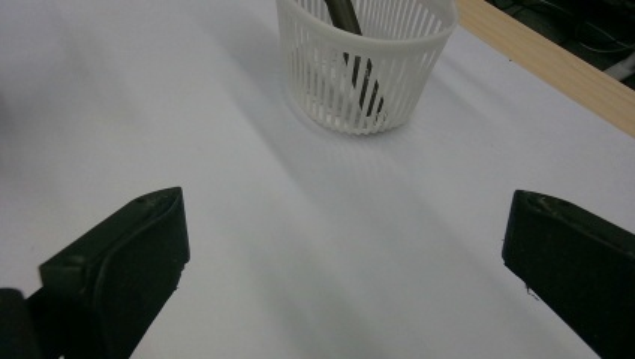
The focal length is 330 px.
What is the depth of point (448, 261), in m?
0.21
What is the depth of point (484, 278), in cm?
20.5
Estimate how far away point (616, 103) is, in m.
0.32
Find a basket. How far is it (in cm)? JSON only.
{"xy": [358, 75], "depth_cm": 20.7}
